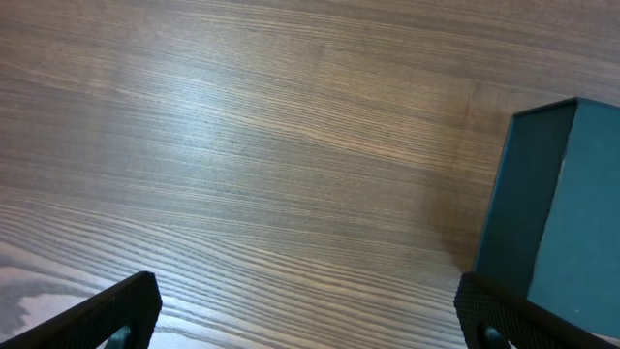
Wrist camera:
[request] Tell me the distance from the viewpoint to the spot at pixel (134, 309). In centimeters, please.
[reply] 8.2
[request] Is the distance from the camera to the spot at pixel (87, 179) greater than the distance to the spot at pixel (564, 161)? Reply YES or NO.
[reply] YES
[request] What depth does the camera see the spot at pixel (76, 92) at in centimeters?
[reply] 32.6
[request] Less than 53 centimetres between the lens and the spot at pixel (477, 23)? Reply YES or NO.
[reply] YES
[request] What's the depth to the spot at pixel (179, 201) in centimeters?
[reply] 33.0
[request] How far off is the spot at pixel (93, 154) from whoever took this picture in centimeters?
[reply] 32.8
[request] Estimate the distance that separates the spot at pixel (93, 154) and the spot at pixel (87, 179). In centimeters, please.
[reply] 2.7
